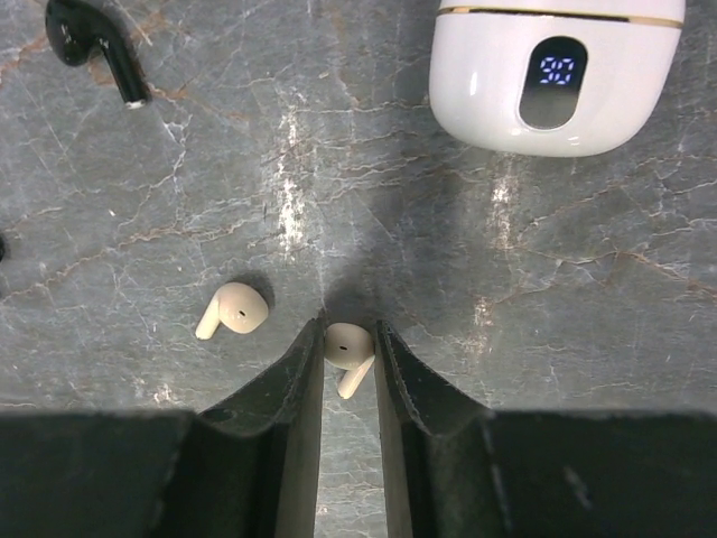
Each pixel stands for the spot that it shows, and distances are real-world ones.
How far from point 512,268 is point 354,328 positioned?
0.055 meters

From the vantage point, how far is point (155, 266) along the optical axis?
6.11 inches

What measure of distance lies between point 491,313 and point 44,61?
0.529 ft

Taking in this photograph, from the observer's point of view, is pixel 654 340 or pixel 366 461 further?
pixel 366 461

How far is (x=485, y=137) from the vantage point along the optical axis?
106mm

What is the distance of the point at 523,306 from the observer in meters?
0.142

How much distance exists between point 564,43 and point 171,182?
118 mm

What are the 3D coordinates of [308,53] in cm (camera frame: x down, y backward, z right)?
(-6.1, -12.2, -1.3)

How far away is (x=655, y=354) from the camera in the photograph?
14.2cm

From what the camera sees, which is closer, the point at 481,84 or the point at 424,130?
the point at 481,84

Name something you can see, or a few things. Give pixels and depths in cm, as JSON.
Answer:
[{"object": "white charging case", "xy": [557, 73], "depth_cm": 9.5}, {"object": "black earbud", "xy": [95, 43], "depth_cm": 12.2}]

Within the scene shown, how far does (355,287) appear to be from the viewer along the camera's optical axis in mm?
148

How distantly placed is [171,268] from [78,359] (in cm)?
6.4

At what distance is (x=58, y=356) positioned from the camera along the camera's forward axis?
0.178 metres

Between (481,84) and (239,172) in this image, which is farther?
(239,172)

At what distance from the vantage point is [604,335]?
14.2 cm

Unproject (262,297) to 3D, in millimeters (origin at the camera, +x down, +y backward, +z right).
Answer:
(10, -154, -33)

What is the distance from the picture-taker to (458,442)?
4.3 cm
